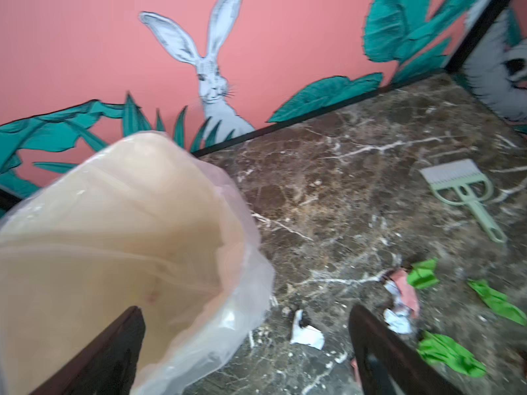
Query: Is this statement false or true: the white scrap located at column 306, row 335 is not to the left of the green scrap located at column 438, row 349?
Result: False.
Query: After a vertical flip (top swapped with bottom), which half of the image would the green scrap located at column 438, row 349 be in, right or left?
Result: Right.
